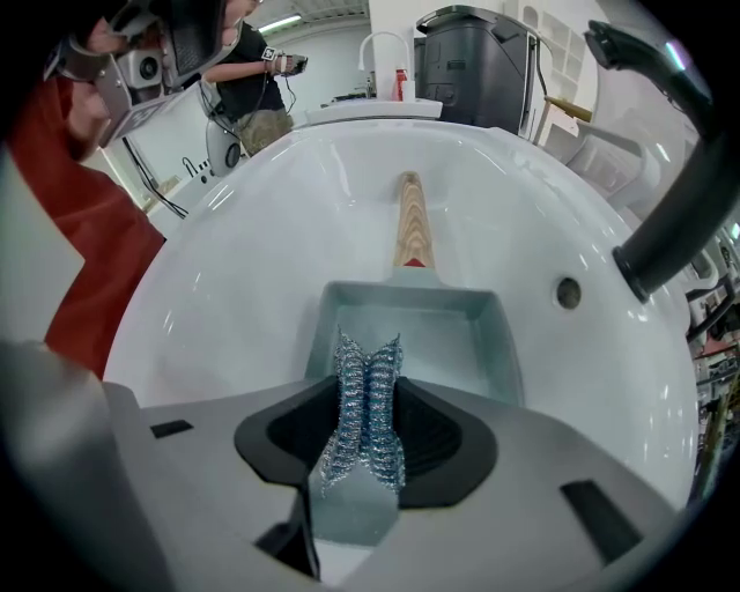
How far does the camera sit from the scrubber? Use a full sentence. Answer "None" if you can't see it. The depth at the scrubber is 6.8 cm.
Estimate the distance between the camera and pixel x=375, y=417. Use a full sentence. In this image, the depth of pixel x=375, y=417 is roughly 6.5 cm.
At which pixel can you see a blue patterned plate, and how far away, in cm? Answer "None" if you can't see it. None
If I'm looking through this camera, how far away is pixel x=241, y=172? Use a full sentence. Pixel x=241, y=172 has a depth from the camera of 15.1 cm.
